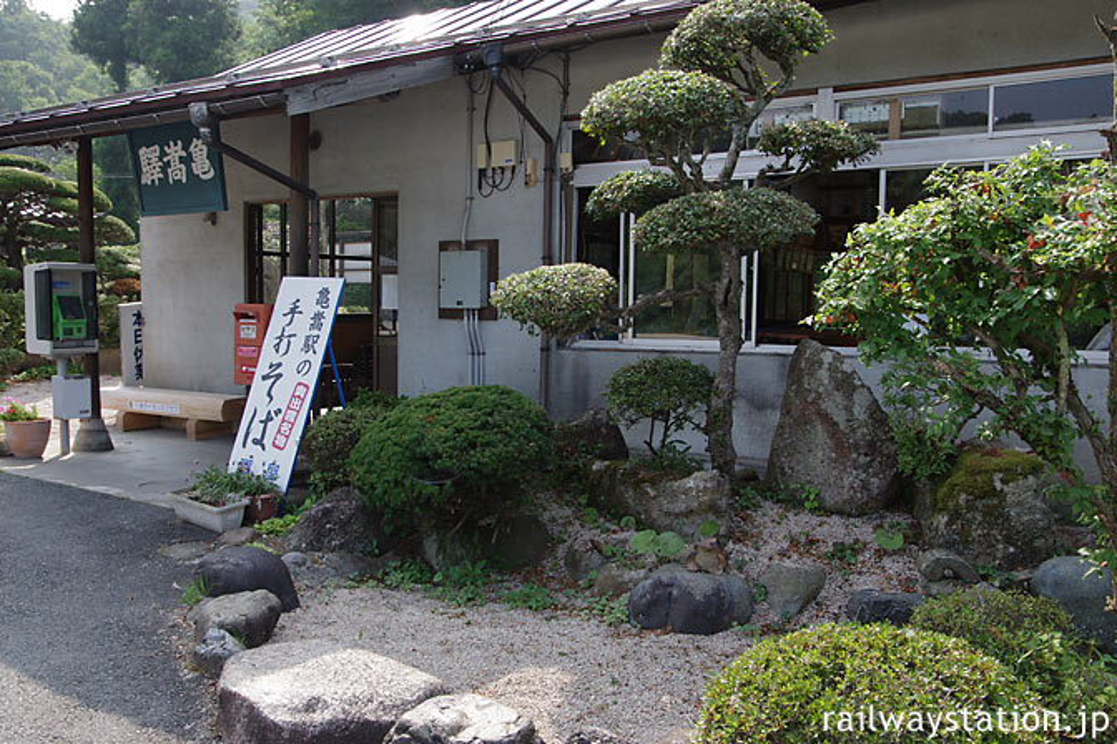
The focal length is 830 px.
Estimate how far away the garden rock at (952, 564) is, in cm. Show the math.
Edges: (916, 567), (976, 569)
Real size: about 34.5 cm
Apparent size = sqrt((976 - 916)^2 + (569 - 567)^2) = 60 px
Depth = focal length * real size / apparent size = 830 * 34.5 / 60 = 477.2 cm
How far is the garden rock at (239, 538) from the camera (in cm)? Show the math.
Edges: (215, 544), (257, 532)
Real size: about 32.2 cm
Apparent size = sqrt((257 - 215)^2 + (544 - 532)^2) = 44 px
Depth = focal length * real size / apparent size = 830 * 32.2 / 44 = 607.4 cm
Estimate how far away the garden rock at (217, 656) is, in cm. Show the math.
Edges: (232, 634), (197, 670)
Real size: about 24.2 cm
Apparent size = sqrt((232 - 197)^2 + (670 - 634)^2) = 50 px
Depth = focal length * real size / apparent size = 830 * 24.2 / 50 = 401.7 cm
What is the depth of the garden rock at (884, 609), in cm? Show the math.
Edges: (847, 600), (919, 605)
Real size: about 36.5 cm
Apparent size = sqrt((919 - 847)^2 + (605 - 600)^2) = 72 px
Depth = focal length * real size / apparent size = 830 * 36.5 / 72 = 420.8 cm
